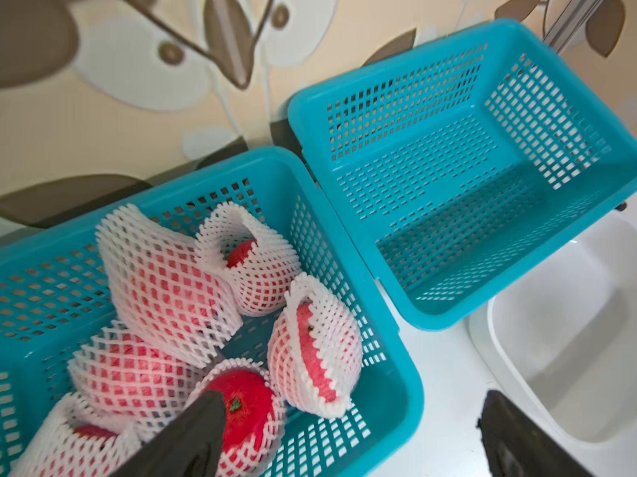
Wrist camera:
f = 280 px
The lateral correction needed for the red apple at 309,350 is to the left.
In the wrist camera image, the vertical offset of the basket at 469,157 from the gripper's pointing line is 0.4 inches up.
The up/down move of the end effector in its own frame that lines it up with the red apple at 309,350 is 2.4 inches down.
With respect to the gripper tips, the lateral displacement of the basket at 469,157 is 6.9 inches right.
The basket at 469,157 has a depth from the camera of 16.6 inches.
